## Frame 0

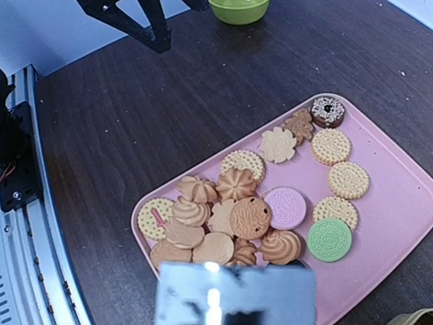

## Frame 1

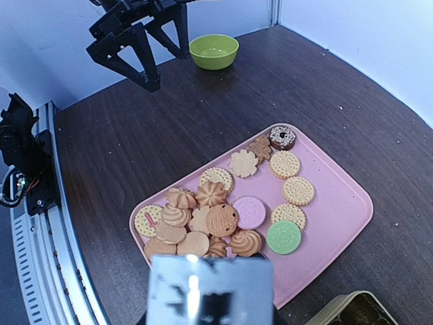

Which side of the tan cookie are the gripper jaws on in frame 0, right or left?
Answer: Left.
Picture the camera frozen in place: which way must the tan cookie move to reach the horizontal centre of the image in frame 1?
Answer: Left.
